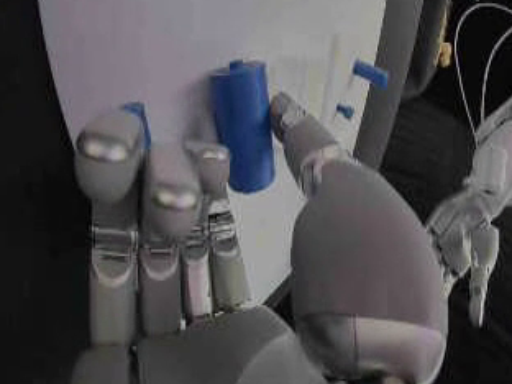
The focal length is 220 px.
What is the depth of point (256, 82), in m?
0.12
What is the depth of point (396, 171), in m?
1.30
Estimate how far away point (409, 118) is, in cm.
181.0
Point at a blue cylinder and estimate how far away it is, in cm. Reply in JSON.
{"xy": [240, 100], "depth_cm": 11.7}
